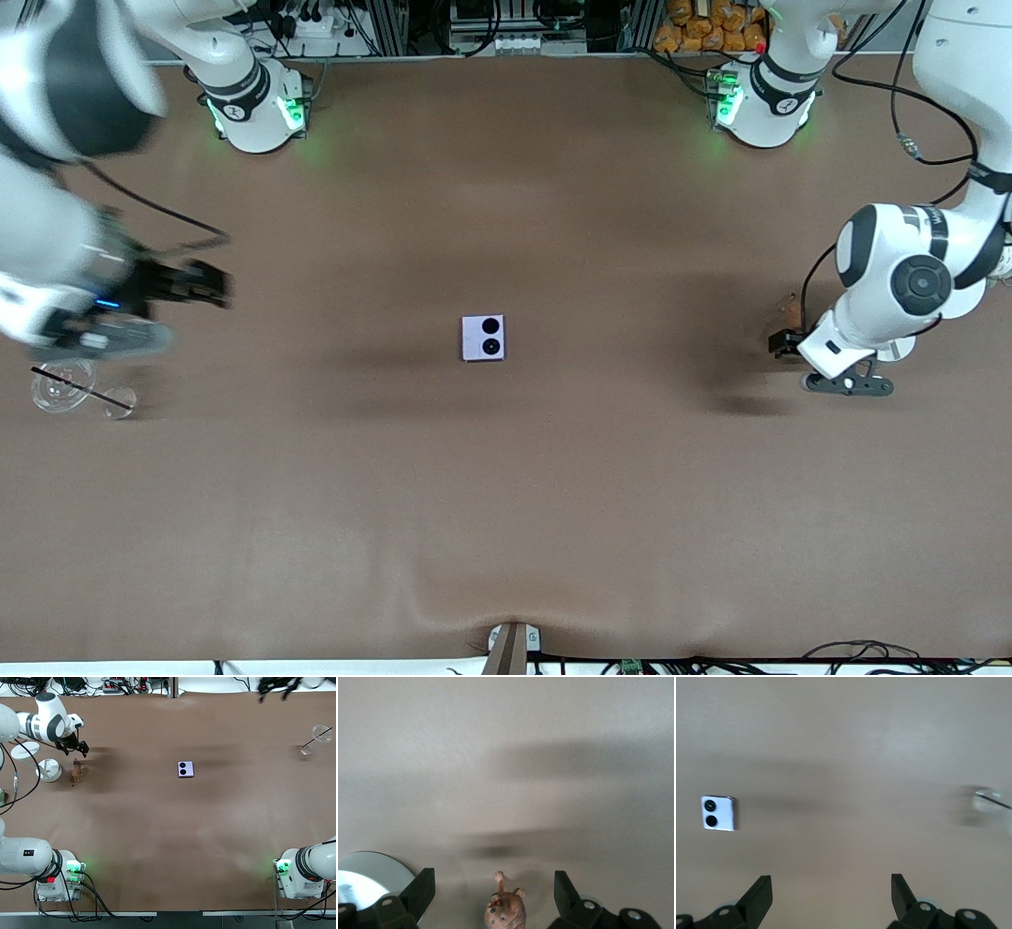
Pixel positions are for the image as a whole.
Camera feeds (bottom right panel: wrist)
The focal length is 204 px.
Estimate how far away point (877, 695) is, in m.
0.441
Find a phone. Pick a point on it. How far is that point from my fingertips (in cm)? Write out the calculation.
Where the fingertips would meet: pixel (831, 877), depth ~ 16.4 cm
Phone: pixel (719, 813), depth ~ 49.8 cm
Ahead = object depth - fingertip depth = 49.8 - 16.4 = 33.4 cm
Right of the fingertips ~ -30.0 cm
Down from the fingertips ~ -3.5 cm
Distance = sqrt(ahead**2 + right**2 + down**2) = sqrt(33.4**2 + (-30.0)**2 + (-3.5)**2) = 45.0 cm
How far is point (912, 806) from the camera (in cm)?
50.1
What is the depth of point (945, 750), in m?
0.465
